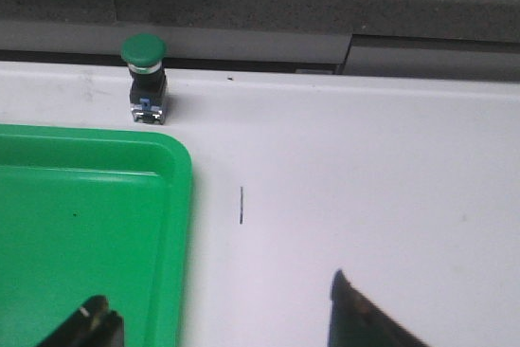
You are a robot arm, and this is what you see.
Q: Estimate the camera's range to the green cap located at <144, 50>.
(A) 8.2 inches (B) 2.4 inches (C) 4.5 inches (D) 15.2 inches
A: D
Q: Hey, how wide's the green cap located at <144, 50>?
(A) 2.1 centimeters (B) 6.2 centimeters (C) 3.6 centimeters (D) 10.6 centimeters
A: C
